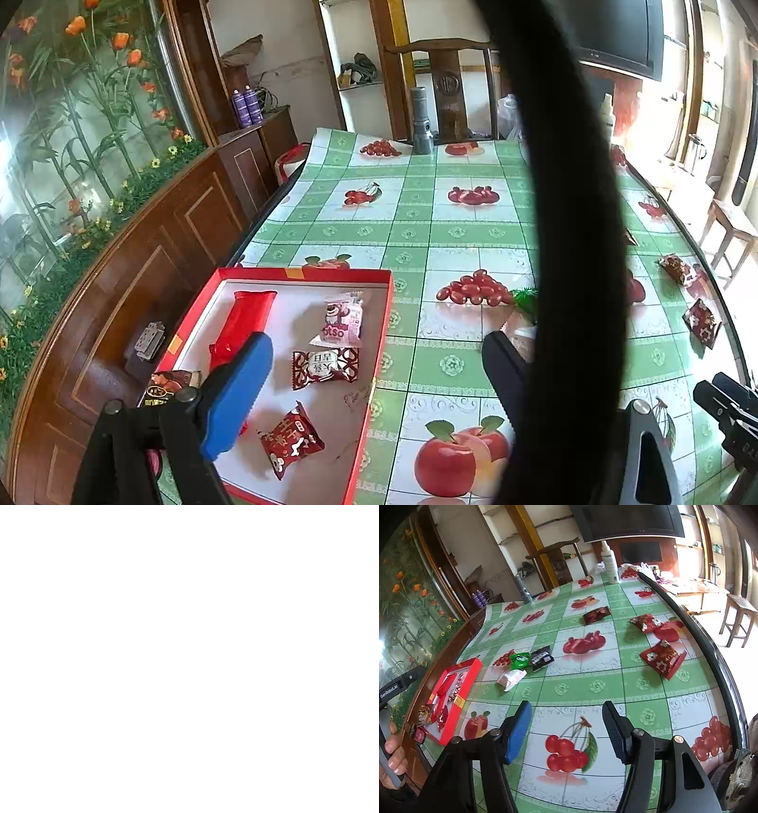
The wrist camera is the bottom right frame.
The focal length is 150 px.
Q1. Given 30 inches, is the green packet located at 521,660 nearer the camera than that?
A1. yes

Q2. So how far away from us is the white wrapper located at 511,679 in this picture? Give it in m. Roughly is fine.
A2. Close to 0.26 meters.

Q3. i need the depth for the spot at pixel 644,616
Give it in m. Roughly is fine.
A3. It's about 0.25 meters away.

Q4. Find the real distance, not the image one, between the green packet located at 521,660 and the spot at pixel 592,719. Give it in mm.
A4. Estimated: 187 millimeters.

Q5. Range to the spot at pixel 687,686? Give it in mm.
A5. Approximately 151 millimeters.

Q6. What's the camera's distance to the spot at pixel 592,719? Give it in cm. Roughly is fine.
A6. That's 18 centimeters.

